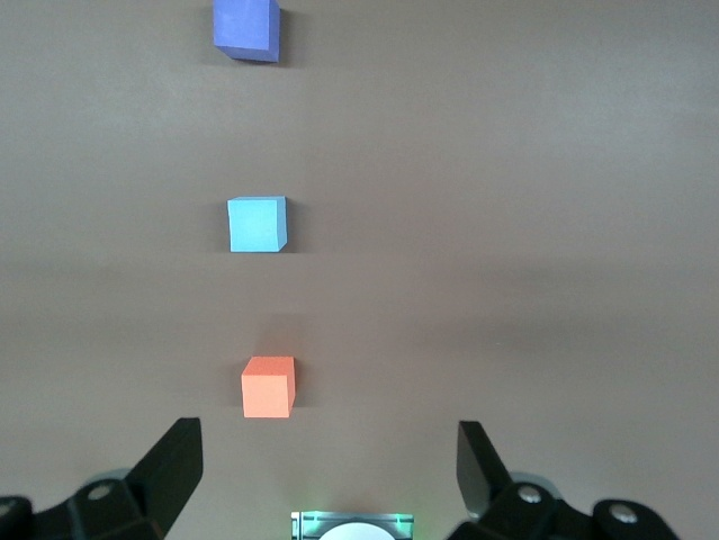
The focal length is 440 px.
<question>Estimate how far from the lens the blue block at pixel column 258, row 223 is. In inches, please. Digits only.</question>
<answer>20.4</answer>
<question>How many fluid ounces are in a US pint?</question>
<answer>There are 16 US fluid ounces in a US pint.</answer>
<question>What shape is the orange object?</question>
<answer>A cube</answer>
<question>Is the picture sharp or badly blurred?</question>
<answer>Fairly sharp</answer>
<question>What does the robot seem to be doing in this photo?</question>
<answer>It seems to be getting ready to pick up or arrange some small coloured objects on a plain surface.</answer>
